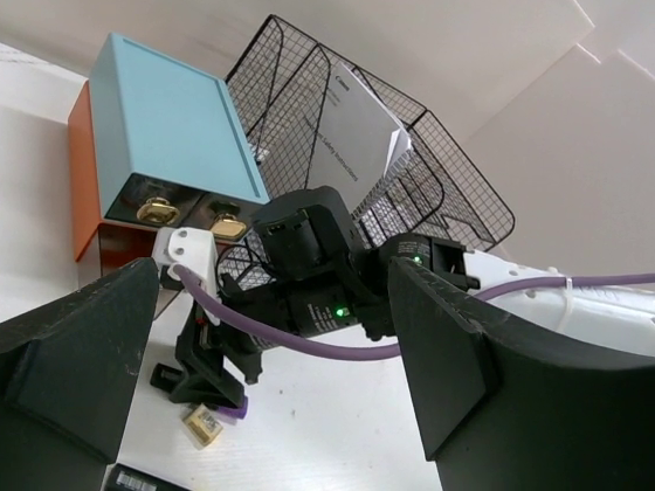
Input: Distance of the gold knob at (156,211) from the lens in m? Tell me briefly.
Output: Relative to the camera, the gold knob at (156,211) sits at a depth of 0.433 metres.
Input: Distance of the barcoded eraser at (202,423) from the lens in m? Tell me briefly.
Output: Relative to the camera, the barcoded eraser at (202,423) sits at a depth of 0.434 metres.
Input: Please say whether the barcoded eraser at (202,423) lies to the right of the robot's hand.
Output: No.
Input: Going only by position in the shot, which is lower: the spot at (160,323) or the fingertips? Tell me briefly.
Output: The spot at (160,323) is lower in the shot.
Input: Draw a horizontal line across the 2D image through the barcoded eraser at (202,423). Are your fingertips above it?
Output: Yes.
